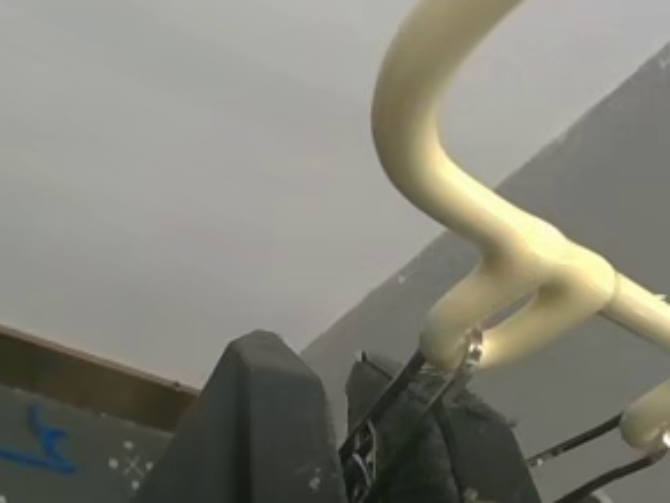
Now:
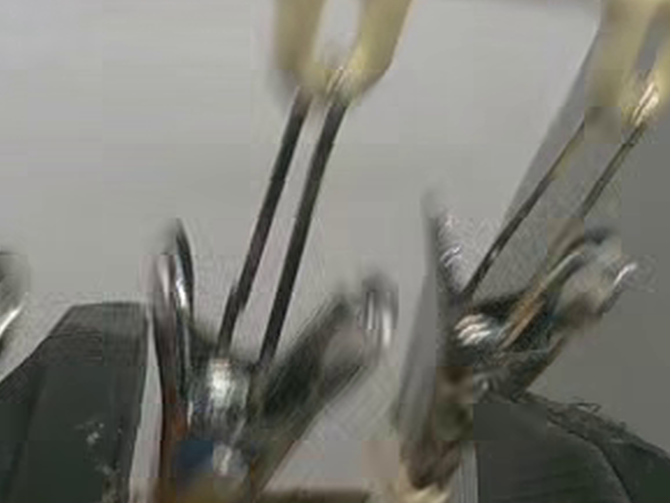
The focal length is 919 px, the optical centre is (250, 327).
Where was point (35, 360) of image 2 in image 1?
on the gripper
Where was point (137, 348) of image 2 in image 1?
on the gripper
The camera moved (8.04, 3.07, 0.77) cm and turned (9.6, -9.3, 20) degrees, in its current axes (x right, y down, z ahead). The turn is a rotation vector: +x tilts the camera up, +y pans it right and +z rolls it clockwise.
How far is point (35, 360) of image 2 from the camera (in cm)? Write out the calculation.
Match in image 1: it moves with the camera, so can't triangulate
Depth ≈ 8.5 cm
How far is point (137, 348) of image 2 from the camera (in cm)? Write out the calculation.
Match in image 1: it moves with the camera, so can't triangulate
Depth ≈ 8.9 cm
